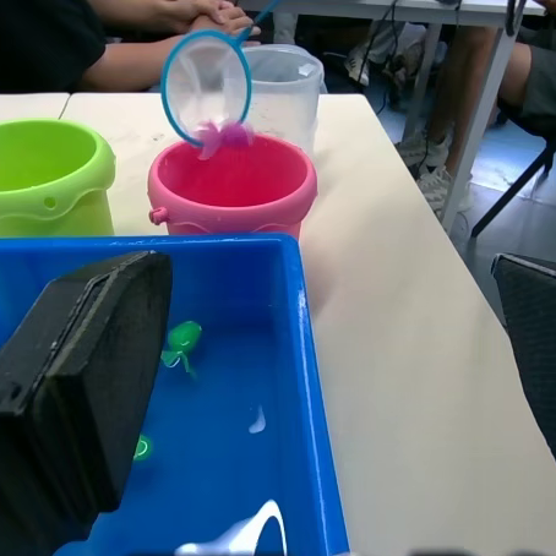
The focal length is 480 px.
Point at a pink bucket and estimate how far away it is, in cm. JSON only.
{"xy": [256, 189], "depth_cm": 34.8}
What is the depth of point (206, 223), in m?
0.273
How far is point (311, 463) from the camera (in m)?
0.178
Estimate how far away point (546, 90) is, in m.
1.252
